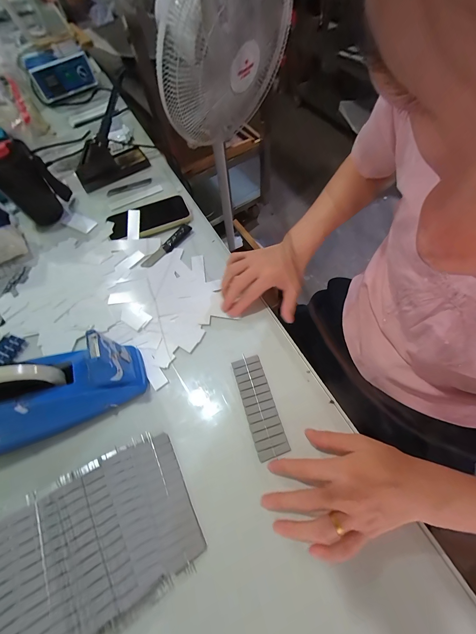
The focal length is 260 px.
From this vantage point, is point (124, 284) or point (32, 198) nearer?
point (124, 284)

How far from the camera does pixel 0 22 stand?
47.15 inches

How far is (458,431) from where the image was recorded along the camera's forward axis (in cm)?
36.6

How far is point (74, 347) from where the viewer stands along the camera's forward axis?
0.413 metres

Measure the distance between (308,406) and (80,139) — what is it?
34.04 inches

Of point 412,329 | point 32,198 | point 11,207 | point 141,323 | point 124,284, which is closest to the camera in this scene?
point 412,329

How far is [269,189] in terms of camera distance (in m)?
1.576

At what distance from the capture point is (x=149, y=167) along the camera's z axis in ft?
2.053

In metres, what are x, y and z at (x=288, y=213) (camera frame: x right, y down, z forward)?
(0.328, -0.676, 1.716)

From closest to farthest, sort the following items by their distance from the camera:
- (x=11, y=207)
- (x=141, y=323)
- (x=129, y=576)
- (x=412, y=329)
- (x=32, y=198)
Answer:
(x=129, y=576) < (x=412, y=329) < (x=141, y=323) < (x=32, y=198) < (x=11, y=207)

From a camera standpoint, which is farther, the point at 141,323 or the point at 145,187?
the point at 145,187

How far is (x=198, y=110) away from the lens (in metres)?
0.685

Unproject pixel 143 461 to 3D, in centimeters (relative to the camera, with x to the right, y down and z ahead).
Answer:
(-11.3, 17.2, 31.5)

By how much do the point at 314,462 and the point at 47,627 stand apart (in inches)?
11.17

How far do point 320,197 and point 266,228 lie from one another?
4.263 feet

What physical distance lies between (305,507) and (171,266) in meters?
0.391

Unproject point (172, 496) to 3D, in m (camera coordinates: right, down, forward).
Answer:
(-0.073, 0.202, 0.297)

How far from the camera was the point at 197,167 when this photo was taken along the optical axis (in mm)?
1177

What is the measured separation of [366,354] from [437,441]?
0.490 feet

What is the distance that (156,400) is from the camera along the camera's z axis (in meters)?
0.359

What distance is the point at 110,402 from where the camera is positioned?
34.3cm

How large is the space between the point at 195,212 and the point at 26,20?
1.542 metres

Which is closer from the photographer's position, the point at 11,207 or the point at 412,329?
the point at 412,329
